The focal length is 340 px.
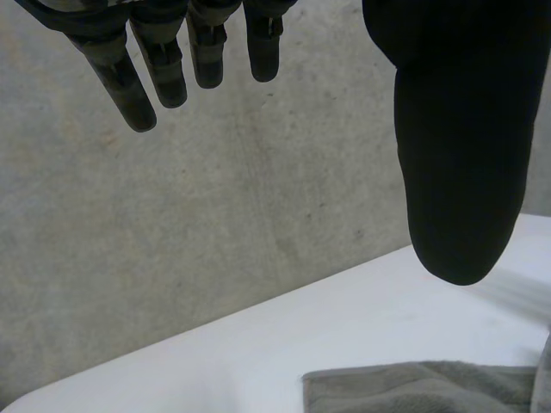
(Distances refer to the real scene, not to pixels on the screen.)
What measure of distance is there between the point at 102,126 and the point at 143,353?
43.7cm

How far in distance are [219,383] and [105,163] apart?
42.8 cm

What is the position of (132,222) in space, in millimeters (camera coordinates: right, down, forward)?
(-275, 25, 642)

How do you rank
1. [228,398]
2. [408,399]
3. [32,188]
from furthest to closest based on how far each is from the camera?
[32,188], [228,398], [408,399]

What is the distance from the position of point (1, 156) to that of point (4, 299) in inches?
9.91

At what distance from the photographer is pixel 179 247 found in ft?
2.216

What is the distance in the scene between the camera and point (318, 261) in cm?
77.8

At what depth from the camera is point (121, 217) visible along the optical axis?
2.084 feet

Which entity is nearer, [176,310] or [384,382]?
[384,382]

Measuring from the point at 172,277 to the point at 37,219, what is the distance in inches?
10.20

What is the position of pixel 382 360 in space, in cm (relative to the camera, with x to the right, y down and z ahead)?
(14.7, 20.9, 46.3)

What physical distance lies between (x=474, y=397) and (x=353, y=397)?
0.437 ft

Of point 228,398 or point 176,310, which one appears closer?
point 228,398

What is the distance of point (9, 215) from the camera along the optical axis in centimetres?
57.8

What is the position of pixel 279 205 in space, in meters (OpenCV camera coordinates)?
(0.006, -0.009, 0.733)

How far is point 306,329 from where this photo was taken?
23.37 inches

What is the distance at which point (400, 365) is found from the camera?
17.40 inches

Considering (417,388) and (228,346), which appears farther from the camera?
(228,346)

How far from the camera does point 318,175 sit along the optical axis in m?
0.754

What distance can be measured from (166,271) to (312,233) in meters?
0.323

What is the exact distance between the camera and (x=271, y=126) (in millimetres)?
708

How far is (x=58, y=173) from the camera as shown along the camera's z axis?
1.949 feet

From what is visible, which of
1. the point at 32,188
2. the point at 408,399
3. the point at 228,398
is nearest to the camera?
the point at 408,399
